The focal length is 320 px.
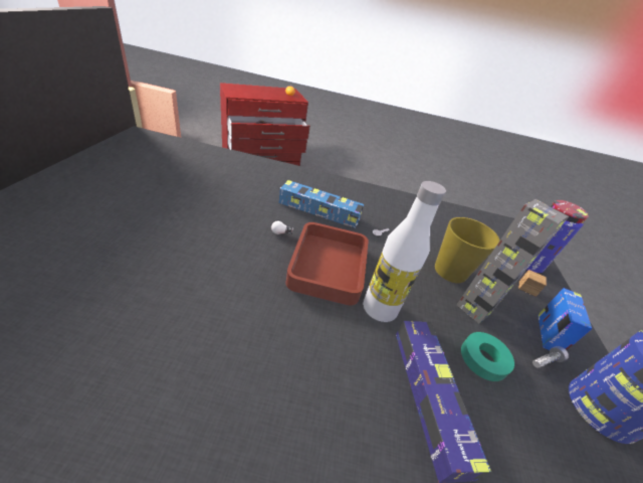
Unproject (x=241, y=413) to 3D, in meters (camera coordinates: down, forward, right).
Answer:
(0.201, 0.370, -0.094)

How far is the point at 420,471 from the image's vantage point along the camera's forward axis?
354 millimetres

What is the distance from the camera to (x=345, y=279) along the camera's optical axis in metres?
0.563

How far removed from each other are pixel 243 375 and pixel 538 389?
0.420 m

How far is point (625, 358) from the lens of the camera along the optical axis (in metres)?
0.387

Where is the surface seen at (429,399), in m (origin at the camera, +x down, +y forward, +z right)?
(0.191, 0.381, 0.130)

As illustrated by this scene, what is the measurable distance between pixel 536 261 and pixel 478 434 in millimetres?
408

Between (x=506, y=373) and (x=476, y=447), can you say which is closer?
(x=476, y=447)

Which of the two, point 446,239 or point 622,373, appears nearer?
point 622,373

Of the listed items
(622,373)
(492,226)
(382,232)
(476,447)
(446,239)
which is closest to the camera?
(476,447)

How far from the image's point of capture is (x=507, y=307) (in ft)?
1.905

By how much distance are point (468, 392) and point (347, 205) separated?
0.407 metres

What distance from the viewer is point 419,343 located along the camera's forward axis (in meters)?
0.442

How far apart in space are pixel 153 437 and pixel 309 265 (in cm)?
33.1

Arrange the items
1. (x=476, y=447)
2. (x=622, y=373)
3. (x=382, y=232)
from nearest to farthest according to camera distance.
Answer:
(x=476, y=447) → (x=622, y=373) → (x=382, y=232)

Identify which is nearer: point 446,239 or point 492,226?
point 446,239

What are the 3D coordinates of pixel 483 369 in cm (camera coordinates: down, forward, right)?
(18.3, 45.0, 23.1)

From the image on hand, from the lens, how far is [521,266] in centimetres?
45.4

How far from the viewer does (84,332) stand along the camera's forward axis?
1.356 ft

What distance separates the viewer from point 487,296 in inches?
20.06

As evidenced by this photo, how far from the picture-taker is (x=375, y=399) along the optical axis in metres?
0.408

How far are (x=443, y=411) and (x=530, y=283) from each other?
36.8cm

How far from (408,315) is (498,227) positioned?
435mm
